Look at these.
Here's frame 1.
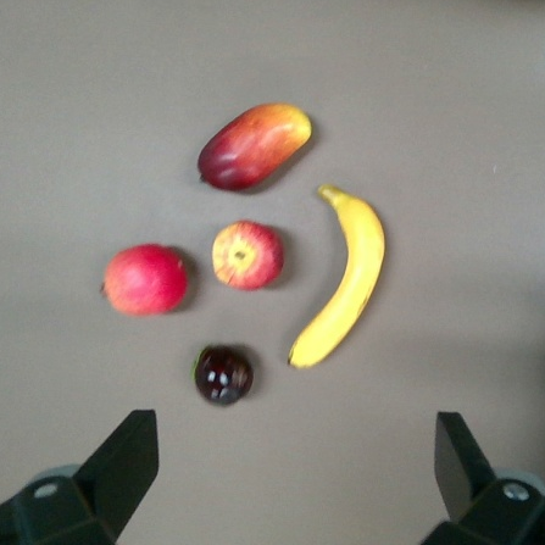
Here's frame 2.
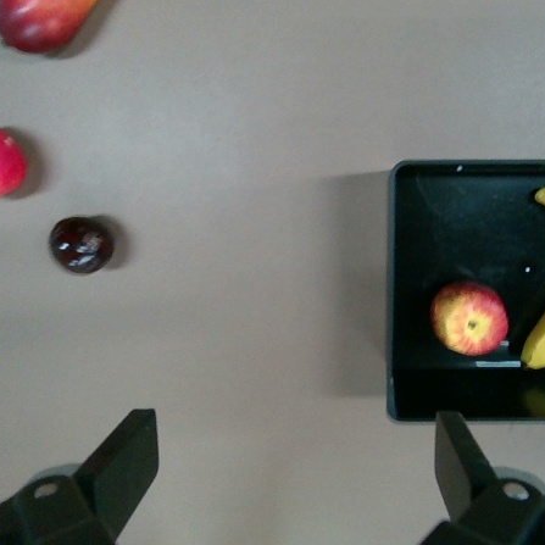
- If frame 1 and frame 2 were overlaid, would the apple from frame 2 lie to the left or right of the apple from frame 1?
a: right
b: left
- a
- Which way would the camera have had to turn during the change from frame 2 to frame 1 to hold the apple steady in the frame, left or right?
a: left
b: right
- a
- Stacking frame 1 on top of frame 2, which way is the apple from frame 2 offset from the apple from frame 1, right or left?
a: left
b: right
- b
